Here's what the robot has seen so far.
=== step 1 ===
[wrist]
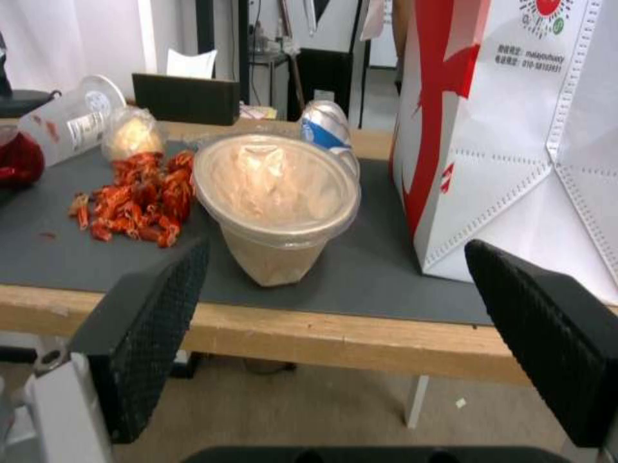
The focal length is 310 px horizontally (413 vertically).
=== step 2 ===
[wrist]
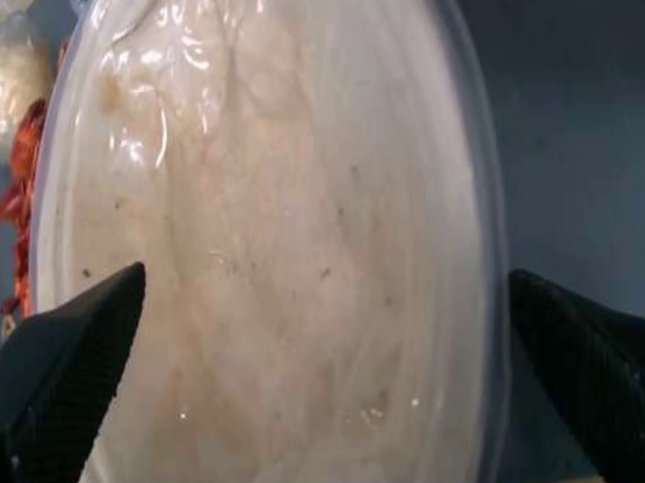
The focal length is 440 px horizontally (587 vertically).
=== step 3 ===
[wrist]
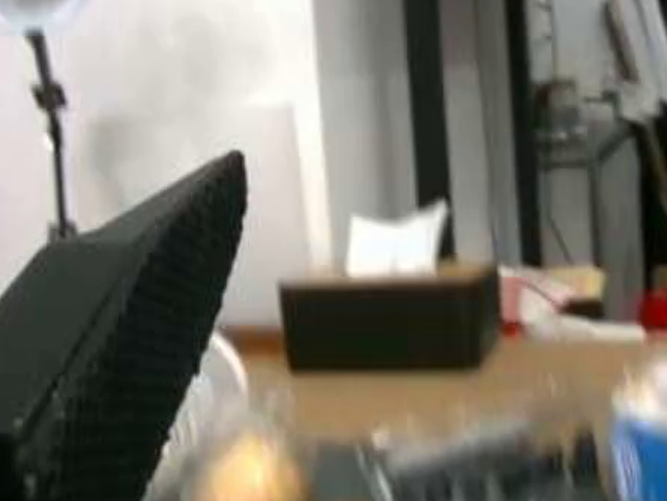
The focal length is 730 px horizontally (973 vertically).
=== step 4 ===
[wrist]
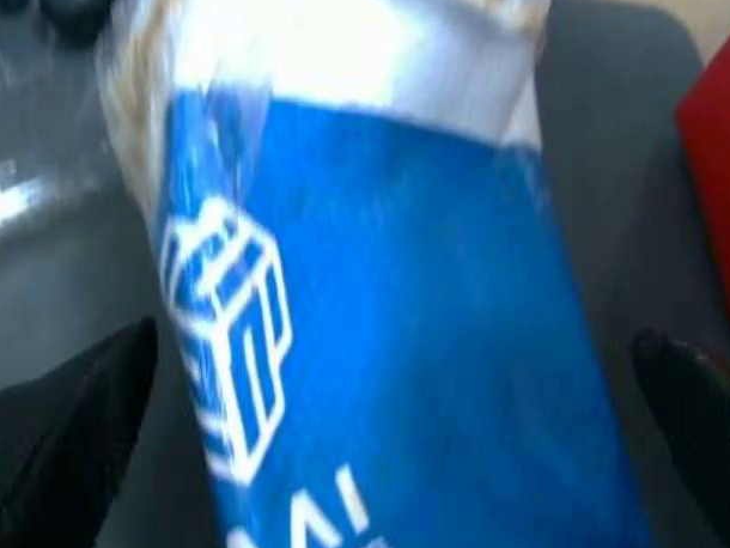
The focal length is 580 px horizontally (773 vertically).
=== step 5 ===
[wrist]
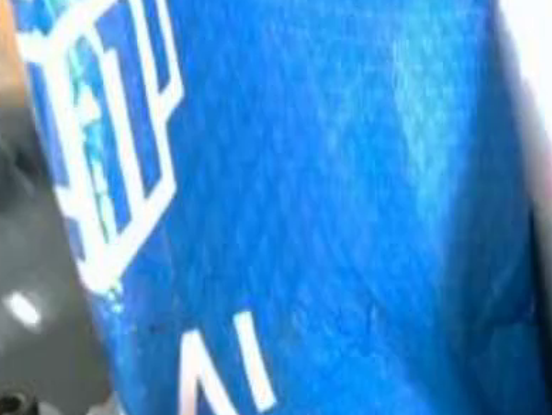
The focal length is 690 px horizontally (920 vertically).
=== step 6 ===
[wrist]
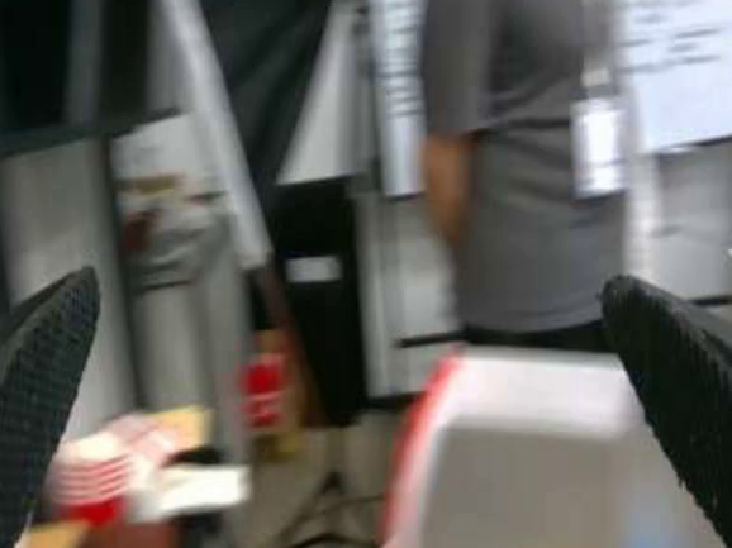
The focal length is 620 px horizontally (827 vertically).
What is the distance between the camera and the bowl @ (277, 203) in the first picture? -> About 13.8 inches.
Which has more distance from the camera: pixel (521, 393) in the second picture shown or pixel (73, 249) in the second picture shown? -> Pixel (73, 249) in the second picture shown.
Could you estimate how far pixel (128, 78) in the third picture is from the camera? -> About 41.7 inches.
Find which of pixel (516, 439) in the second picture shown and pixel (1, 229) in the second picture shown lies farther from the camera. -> Pixel (1, 229) in the second picture shown.
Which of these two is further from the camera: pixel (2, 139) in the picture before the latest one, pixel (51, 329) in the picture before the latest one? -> Pixel (2, 139) in the picture before the latest one.
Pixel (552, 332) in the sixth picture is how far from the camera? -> About 43.4 inches.
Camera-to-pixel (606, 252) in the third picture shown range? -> About 72.6 inches.
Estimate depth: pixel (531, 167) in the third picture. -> About 56.6 inches.
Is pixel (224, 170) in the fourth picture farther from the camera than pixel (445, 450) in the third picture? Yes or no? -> No.
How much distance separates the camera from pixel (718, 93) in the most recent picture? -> About 102.5 inches.
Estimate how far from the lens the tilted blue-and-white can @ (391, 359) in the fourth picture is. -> About 3.5 inches.
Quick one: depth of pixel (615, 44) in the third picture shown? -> About 99.5 inches.
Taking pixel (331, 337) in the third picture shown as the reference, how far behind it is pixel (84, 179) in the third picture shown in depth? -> About 12.2 inches.
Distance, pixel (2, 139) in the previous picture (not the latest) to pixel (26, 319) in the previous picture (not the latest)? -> About 3.3 inches.
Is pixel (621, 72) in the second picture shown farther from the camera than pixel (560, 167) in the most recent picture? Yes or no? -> No.
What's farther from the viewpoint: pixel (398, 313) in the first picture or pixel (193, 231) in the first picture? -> Pixel (193, 231) in the first picture.
